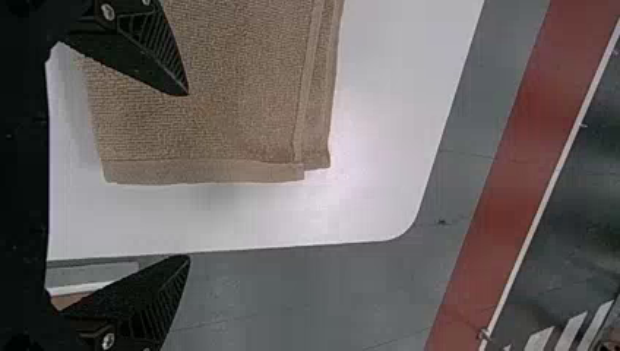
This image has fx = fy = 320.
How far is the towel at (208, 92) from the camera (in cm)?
22.2
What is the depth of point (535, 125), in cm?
198.9
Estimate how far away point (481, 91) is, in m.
1.622
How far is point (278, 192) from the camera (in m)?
0.284
